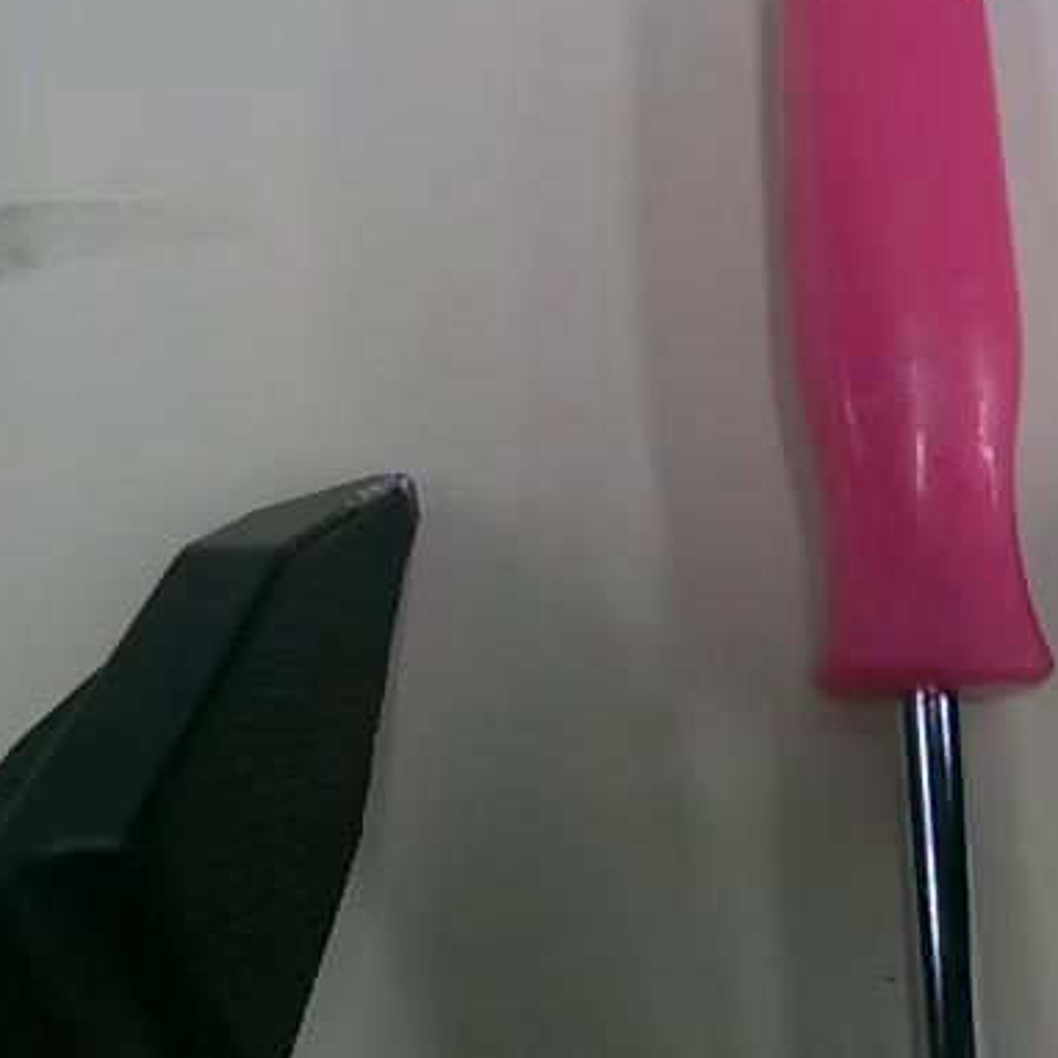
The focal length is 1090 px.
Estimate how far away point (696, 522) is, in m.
0.102
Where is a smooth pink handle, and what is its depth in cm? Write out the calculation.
Position in the image: (904, 278)
Endpoints: (792, 277), (1010, 259)
Span in the image = √((1010 - 792)² + (277 - 259)²) = 219 px
Real span ≈ 1.9 cm
Distance from the camera = focal length · real span / span in the image = 1090 · 1.9 / 219 = 9.5 cm
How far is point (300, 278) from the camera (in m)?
0.111
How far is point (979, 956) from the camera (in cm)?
9.0
